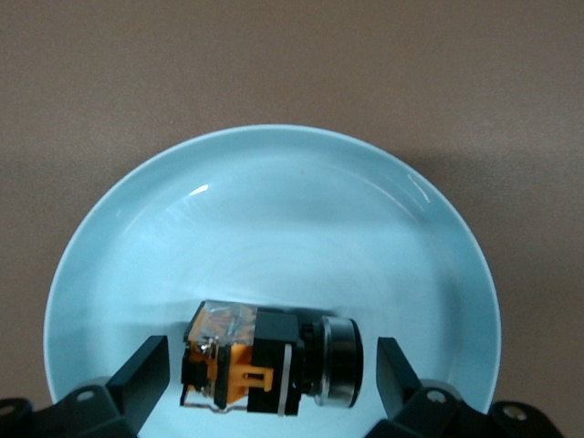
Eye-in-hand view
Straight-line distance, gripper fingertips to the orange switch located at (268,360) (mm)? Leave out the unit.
38

